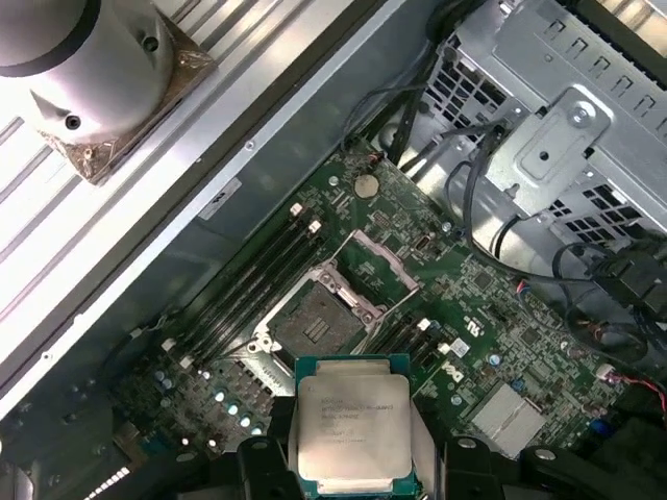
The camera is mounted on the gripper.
Relative to the camera, point column 219, row 202 sits at a depth of 23.8 centimeters.
Seen from the camera, point column 460, row 472 lies at a depth of 9.9 centimeters.
Point column 257, row 23 lies at roughly 38.3 centimeters from the camera.
Between point column 396, row 432 and point column 394, row 63, the more distant from the lens is point column 394, row 63.
The estimated distance from point column 257, row 23 to point column 460, row 472 is 40.4 centimeters.
The z-distance from the camera to point column 584, row 280 is 31.6 centimeters.
